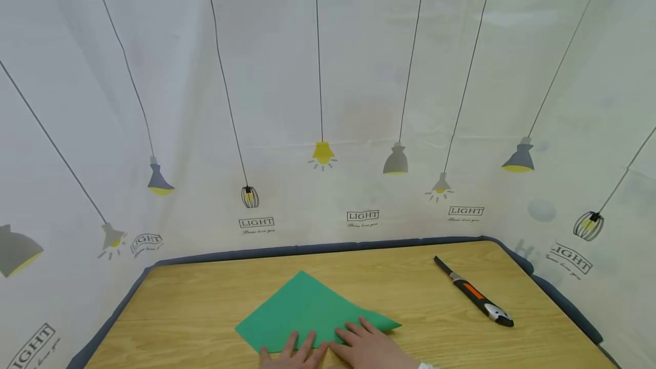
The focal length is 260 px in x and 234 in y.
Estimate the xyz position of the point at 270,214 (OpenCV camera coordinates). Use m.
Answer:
(-0.154, 0.087, 0.691)

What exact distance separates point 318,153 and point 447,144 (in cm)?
31.3

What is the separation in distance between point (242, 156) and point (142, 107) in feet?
0.71

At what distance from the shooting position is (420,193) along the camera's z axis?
69.4 centimetres

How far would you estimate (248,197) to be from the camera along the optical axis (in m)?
0.66

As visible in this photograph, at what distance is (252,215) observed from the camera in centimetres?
68.6

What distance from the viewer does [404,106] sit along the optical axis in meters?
0.57

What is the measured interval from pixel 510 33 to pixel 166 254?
0.96 m

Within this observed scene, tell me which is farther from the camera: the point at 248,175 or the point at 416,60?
the point at 248,175

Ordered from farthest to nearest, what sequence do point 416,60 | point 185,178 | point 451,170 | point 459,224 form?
point 459,224, point 451,170, point 185,178, point 416,60

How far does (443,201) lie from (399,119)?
11.45 inches

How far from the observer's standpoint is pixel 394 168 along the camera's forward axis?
0.66m

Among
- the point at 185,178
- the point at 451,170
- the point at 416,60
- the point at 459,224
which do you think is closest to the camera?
the point at 416,60

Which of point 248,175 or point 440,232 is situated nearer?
point 248,175

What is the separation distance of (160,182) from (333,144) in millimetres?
413

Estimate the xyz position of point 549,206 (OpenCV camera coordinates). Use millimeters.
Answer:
(522, 55, 603)

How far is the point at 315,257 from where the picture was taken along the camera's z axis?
728 mm

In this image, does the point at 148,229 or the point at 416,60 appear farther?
the point at 148,229

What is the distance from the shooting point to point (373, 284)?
2.074ft

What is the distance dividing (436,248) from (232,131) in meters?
0.66

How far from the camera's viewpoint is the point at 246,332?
1.783 feet

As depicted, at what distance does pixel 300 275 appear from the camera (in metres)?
0.67

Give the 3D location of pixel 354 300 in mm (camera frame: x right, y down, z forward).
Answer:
(63, 301, 602)
